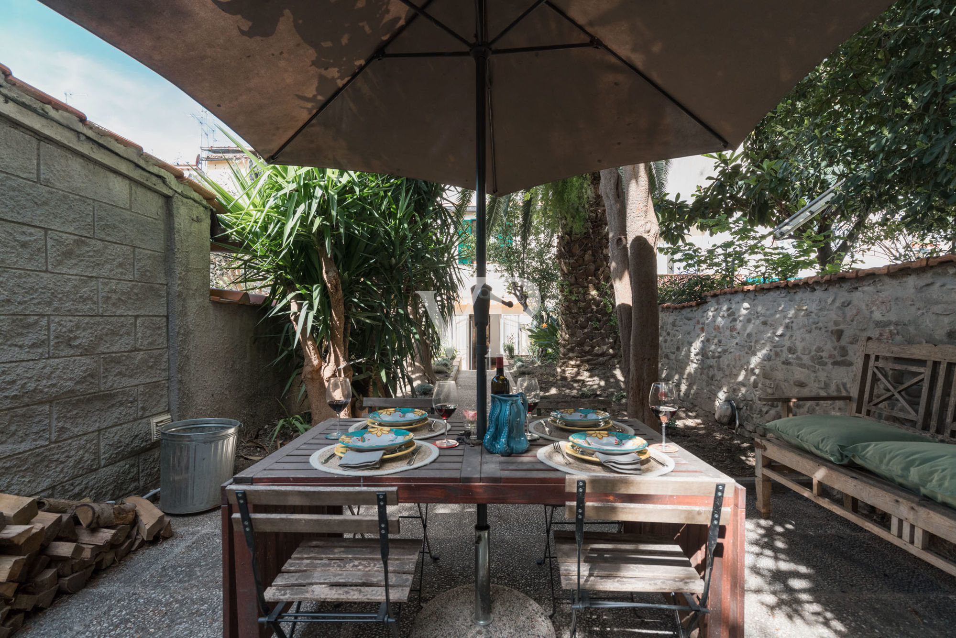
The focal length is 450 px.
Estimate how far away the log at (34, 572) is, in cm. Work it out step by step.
Opposite edges: (50, 558), (23, 587)
Actual size ≈ 15.9 cm
Size in the image = √((50 − 23)² + (587 − 558)²) = 40 px
Depth = focal length × actual size ÷ size in the image = 450 × 15.9 ÷ 40 = 178.9 cm
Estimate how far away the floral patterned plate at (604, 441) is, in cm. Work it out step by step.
Opposite edges: (569, 439), (647, 445)
Actual size ≈ 26.7 cm
Size in the image = √((647 − 569)² + (445 − 439)²) = 78 px
Depth = focal length × actual size ÷ size in the image = 450 × 26.7 ÷ 78 = 154.0 cm
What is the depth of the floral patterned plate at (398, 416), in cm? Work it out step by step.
Opposite edges: (367, 419), (427, 415)
Actual size ≈ 25.6 cm
Size in the image = √((427 − 367)² + (419 − 415)²) = 60 px
Depth = focal length × actual size ÷ size in the image = 450 × 25.6 ÷ 60 = 192.0 cm
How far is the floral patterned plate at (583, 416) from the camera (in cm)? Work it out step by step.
Opposite edges: (550, 416), (609, 416)
Actual size ≈ 24.8 cm
Size in the image = 609 − 550 = 59 px
Depth = focal length × actual size ÷ size in the image = 450 × 24.8 ÷ 59 = 189.2 cm
